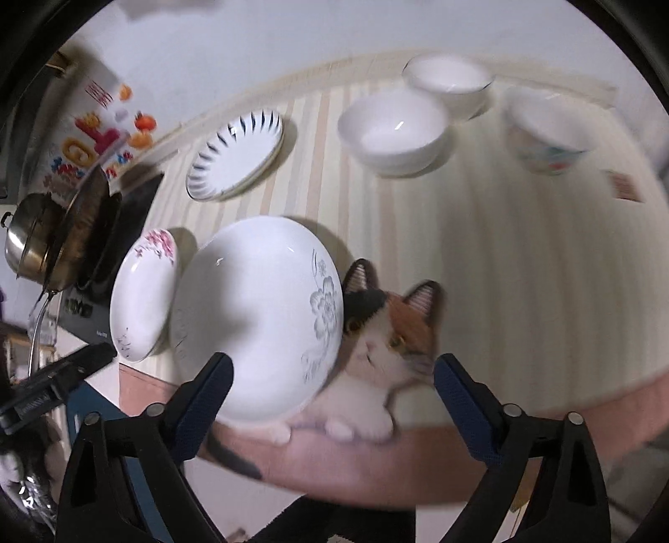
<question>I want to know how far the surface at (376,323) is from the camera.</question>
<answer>22.4 centimetres</answer>
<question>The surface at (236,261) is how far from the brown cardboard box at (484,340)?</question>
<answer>No brown cardboard box in this image</answer>
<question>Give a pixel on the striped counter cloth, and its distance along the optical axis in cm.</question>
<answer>(523,259), 19.6 centimetres</answer>
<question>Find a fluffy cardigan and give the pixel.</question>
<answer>No fluffy cardigan in view</answer>
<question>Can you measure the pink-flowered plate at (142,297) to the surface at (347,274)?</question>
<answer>34.7 centimetres</answer>
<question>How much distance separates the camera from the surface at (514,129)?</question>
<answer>23.1 centimetres</answer>
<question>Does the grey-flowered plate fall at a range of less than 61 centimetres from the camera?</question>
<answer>Yes</answer>
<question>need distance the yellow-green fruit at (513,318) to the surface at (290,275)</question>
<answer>Can't see any yellow-green fruit</answer>
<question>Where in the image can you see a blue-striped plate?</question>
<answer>(234,155)</answer>
